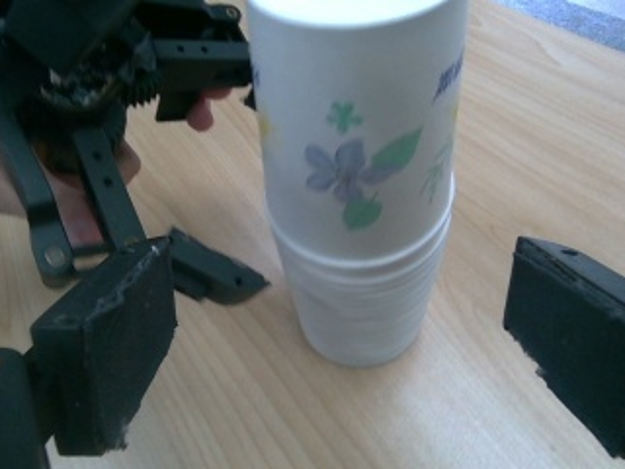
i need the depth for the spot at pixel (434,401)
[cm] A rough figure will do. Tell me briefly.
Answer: Relative to the camera, the spot at pixel (434,401) sits at a depth of 22 cm.
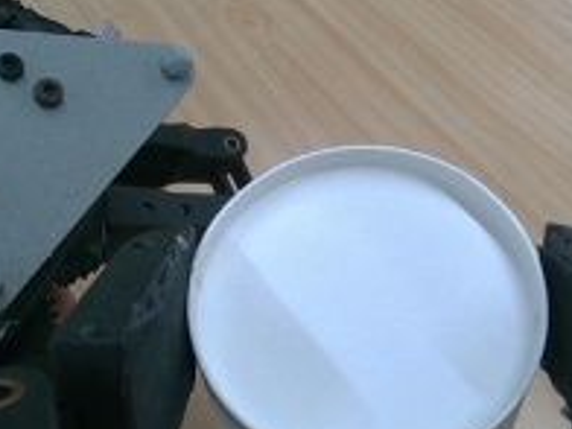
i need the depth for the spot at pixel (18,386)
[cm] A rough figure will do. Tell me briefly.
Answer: Relative to the camera, the spot at pixel (18,386) sits at a depth of 7 cm.
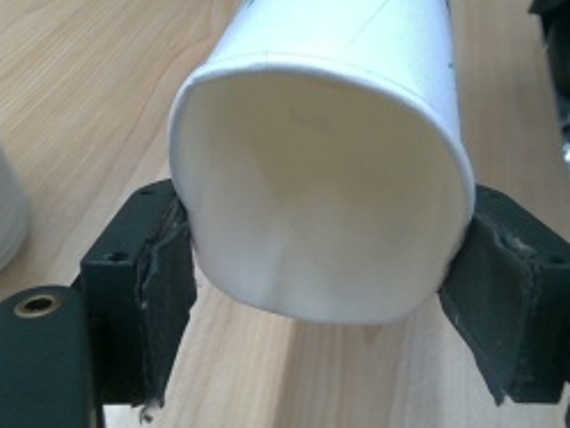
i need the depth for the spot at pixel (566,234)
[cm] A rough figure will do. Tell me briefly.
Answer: Relative to the camera, the spot at pixel (566,234) sits at a depth of 25 cm.
